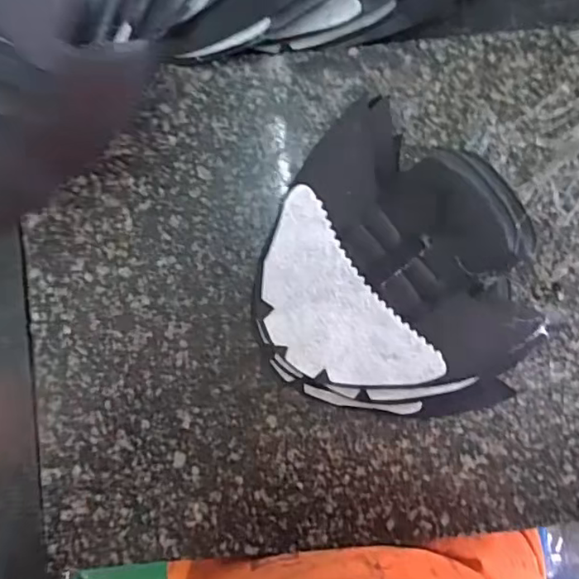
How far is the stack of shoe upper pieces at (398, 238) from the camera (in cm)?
37.9
